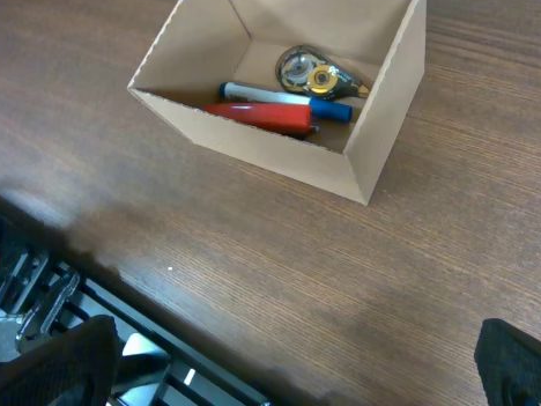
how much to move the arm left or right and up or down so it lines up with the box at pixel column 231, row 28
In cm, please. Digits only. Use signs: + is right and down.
[-6.9, -6.9]
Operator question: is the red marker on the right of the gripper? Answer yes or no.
No.
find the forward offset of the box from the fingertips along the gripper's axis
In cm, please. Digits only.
33.1
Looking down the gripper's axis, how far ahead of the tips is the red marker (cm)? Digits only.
25.0
